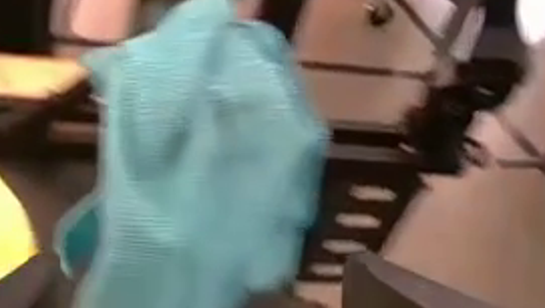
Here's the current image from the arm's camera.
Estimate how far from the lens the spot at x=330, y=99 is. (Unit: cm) around 258.5cm
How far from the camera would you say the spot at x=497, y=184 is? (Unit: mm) around 2449mm
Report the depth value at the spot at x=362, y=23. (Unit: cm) around 321.1cm
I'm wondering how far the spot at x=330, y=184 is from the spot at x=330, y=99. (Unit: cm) around 185.2cm
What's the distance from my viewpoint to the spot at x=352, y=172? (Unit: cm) around 75.1cm
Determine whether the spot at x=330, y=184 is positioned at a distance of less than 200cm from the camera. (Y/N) Y
